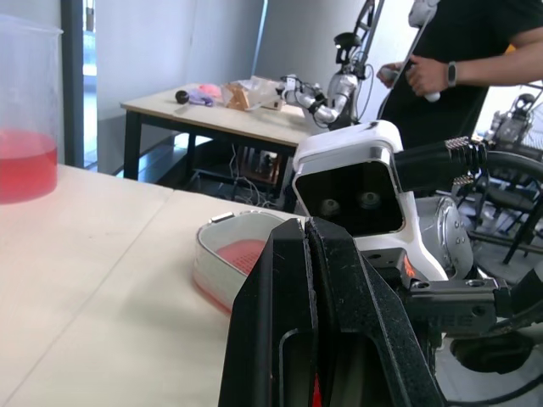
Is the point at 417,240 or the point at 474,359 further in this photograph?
the point at 474,359

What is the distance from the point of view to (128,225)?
1.744ft

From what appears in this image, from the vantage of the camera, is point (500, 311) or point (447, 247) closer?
point (500, 311)

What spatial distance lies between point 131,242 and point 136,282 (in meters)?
0.095

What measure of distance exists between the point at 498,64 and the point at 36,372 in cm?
109.3

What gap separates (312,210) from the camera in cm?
15.3

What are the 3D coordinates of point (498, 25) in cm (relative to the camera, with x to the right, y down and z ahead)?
(58.9, -47.0, 87.8)

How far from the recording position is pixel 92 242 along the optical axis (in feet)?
1.555

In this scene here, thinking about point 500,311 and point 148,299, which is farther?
point 148,299

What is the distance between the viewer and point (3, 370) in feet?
0.935

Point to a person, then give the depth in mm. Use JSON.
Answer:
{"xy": [462, 58], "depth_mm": 915}

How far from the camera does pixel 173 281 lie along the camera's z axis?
1.414 ft

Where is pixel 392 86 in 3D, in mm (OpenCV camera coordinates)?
(351, -349, 998)

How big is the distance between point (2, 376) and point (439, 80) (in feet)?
3.333

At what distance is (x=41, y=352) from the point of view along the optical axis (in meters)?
0.307

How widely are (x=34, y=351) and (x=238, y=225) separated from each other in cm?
27.7

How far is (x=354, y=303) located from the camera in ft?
0.202

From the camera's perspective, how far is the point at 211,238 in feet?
1.498
